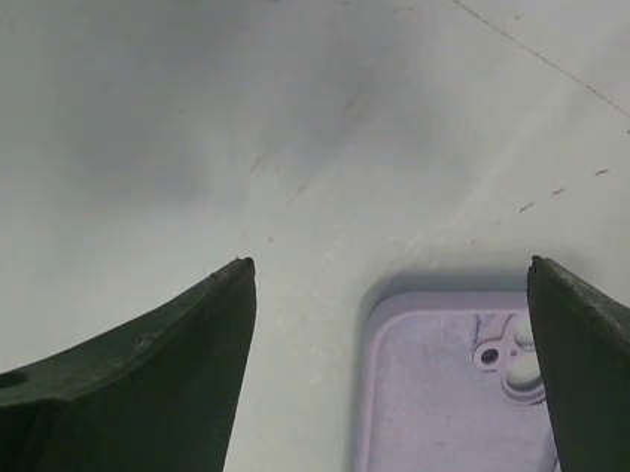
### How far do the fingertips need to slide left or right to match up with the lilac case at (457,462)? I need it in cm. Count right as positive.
+2.6

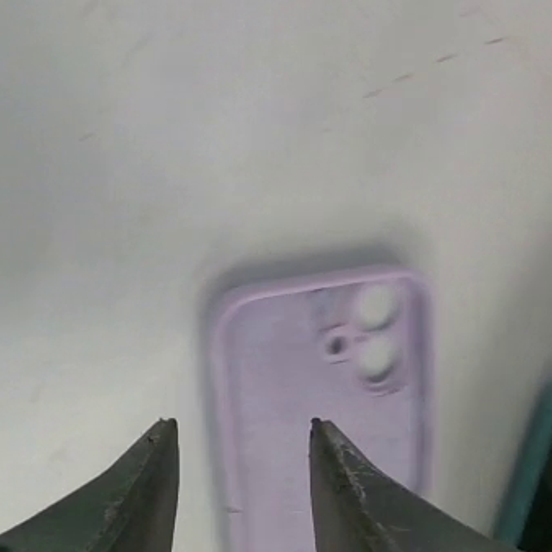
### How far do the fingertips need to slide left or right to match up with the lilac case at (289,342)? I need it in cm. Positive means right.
+1.5

